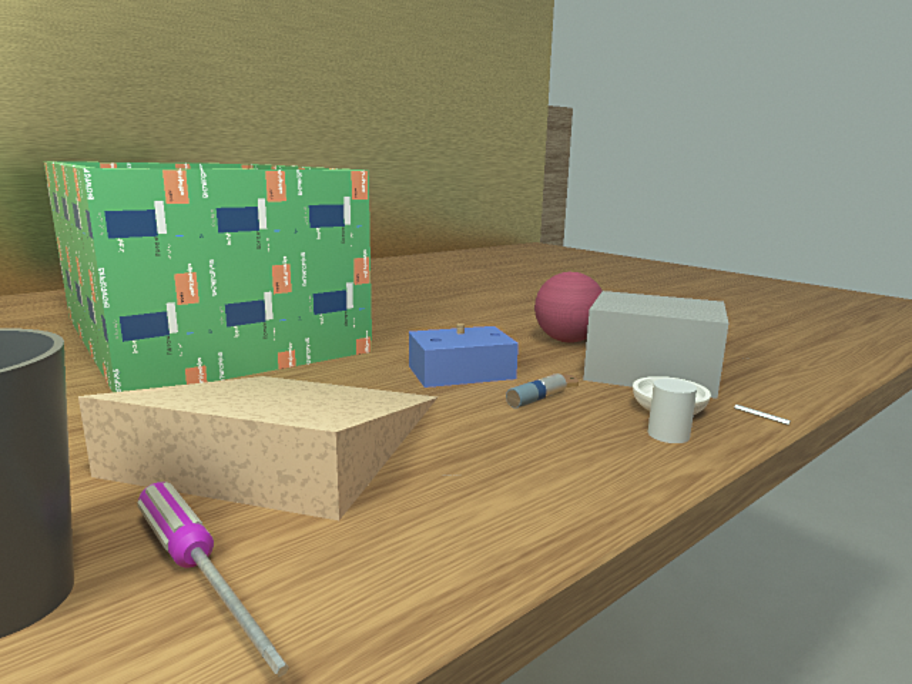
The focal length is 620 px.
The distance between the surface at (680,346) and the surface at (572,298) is 5 inches.
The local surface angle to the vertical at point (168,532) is 38°.
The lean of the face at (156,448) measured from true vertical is 0°.
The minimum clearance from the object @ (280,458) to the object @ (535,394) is 2 inches.
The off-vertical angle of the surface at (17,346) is 6°.
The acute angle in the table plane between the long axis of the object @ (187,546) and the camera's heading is 41°.
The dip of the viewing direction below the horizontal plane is 17°.
